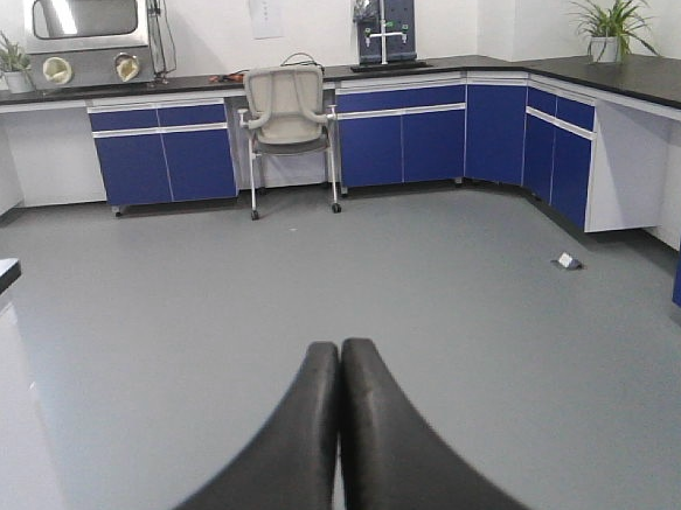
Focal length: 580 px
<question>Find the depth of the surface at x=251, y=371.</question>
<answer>approximately 6.3 feet</answer>
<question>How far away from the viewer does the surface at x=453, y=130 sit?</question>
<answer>approximately 11.5 feet</answer>
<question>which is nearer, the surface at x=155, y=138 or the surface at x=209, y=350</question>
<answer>the surface at x=209, y=350</answer>
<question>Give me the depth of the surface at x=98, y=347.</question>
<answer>approximately 7.1 feet</answer>
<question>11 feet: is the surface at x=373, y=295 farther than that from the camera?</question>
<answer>no</answer>
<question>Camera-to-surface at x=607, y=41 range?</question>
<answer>approximately 9.6 feet</answer>
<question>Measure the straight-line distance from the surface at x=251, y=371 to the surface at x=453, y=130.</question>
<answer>approximately 7.2 feet</answer>
